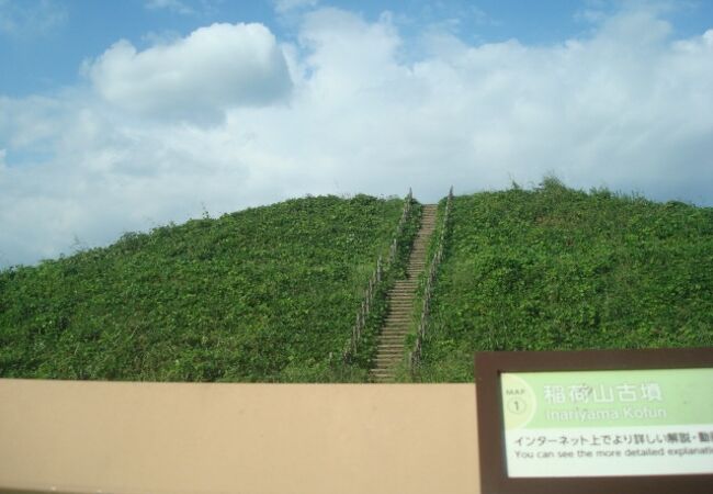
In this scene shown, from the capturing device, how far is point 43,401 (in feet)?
31.0

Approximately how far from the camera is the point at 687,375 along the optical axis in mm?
6609

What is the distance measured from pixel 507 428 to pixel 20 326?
14883 mm

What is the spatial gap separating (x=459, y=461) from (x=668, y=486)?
2.48 metres

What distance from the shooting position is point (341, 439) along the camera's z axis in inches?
328

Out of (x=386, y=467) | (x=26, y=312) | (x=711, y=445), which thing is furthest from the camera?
(x=26, y=312)

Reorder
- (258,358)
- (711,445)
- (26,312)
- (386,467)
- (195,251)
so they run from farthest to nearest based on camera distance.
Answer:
(195,251) → (26,312) → (258,358) → (386,467) → (711,445)

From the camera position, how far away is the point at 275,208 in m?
27.4

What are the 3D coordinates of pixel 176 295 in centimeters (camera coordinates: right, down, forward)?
(-476, 129, 1872)

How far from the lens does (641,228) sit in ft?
71.3

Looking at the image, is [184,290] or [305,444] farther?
[184,290]

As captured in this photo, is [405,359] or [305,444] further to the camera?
[405,359]

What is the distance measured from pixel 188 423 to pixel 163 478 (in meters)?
0.68

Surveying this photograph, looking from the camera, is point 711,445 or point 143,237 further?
point 143,237

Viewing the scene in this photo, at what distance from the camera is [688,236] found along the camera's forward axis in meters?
20.9

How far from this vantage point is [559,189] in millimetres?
26703

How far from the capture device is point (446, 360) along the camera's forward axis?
50.6ft

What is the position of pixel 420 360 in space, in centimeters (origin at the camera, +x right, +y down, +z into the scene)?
(142, 252, 1576)

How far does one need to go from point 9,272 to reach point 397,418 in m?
17.9

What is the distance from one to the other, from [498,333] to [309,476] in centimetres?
864

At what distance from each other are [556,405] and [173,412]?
4.76m

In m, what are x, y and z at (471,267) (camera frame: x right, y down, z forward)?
(3.17, 0.56, 19.64)

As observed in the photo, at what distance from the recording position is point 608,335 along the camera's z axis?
51.2ft
